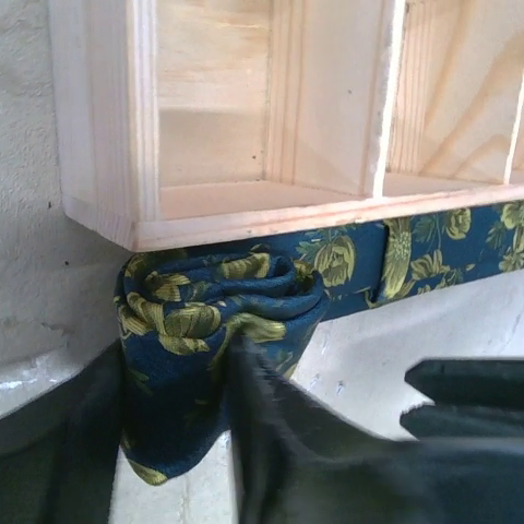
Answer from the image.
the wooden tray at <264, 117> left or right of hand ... right
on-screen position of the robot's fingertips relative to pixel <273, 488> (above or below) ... above
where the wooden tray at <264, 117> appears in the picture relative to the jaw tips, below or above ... above
